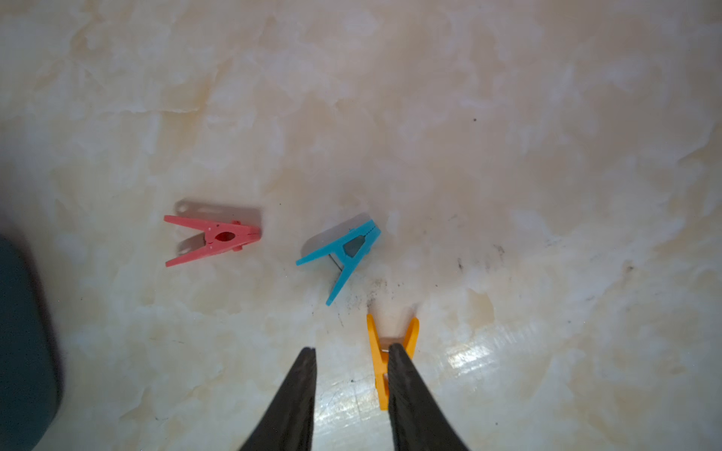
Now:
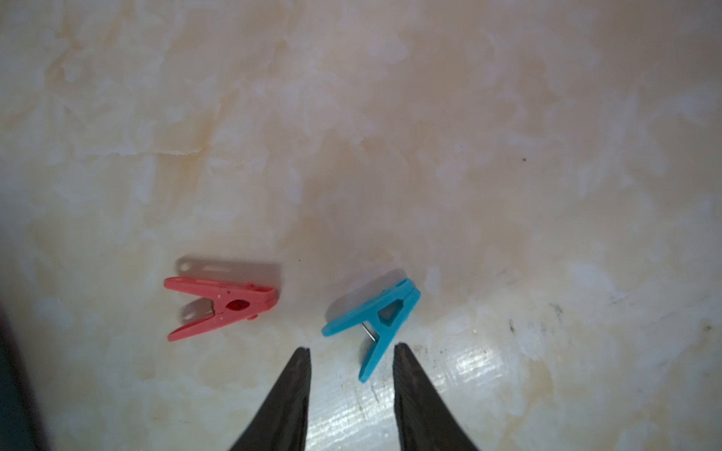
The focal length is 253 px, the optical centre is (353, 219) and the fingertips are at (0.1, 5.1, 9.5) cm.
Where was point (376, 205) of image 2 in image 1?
[347, 157]
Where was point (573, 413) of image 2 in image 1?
[511, 340]
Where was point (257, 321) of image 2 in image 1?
[242, 254]
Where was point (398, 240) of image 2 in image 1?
[364, 187]
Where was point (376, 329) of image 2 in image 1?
[341, 259]
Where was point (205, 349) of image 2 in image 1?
[198, 279]
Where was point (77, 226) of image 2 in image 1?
[93, 172]
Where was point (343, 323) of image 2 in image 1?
[313, 254]
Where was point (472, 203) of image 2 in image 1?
[429, 157]
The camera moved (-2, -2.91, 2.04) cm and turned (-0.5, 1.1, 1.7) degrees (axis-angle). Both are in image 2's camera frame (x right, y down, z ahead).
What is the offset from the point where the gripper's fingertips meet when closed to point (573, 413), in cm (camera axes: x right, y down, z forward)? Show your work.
Same point in image 1: (511, 340)
Lens distortion: small
Without the rotation = (511, 340) rotated by (0.5, -1.1, -1.7) degrees = (507, 331)
Disparity in y = 331 - 413 = -82 px
Pixels from centre = 331 - 219 = 112 px
Depth = (focal length · move down - pixels from centre · move ahead) / disparity = (253 · (-2.91) - 112 · 2.04) / (-82) = (-736.23 - 228.48) / (-82) = -964.71 / (-82) = 11.8 cm
Right of the camera ≈ 10.3 cm
Down from the camera ≈ 8.5 cm
From the fingertips = (right, down, depth) - fingertips = (10.3, 8.5, 11.8) - (0.1, 5.1, 9.5) = (10.2, 3.4, 2.3) cm
If I closed now, would that point be between the fingertips? no
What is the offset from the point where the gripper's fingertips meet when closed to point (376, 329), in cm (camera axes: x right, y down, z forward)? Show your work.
Same point in image 1: (341, 259)
Lens distortion: small
Without the rotation = (341, 259) rotated by (0.5, -1.1, -1.7) degrees = (337, 257)
Disparity in y = 257 - 329 = -72 px
Pixels from centre = 257 - 219 = 38 px
Depth = (focal length · move down - pixels from centre · move ahead) / disparity = (253 · (-2.91) - 38 · 2.04) / (-72) = (-736.23 - 77.52) / (-72) = -813.75 / (-72) = 11.3 cm
Right of the camera ≈ 1.1 cm
Down from the camera ≈ 4.6 cm
From the fingertips = (right, down, depth) - fingertips = (1.1, 4.6, 11.3) - (0.1, 5.1, 9.5) = (1.0, -0.5, 1.8) cm
If I closed now, would that point be between the fingertips? no
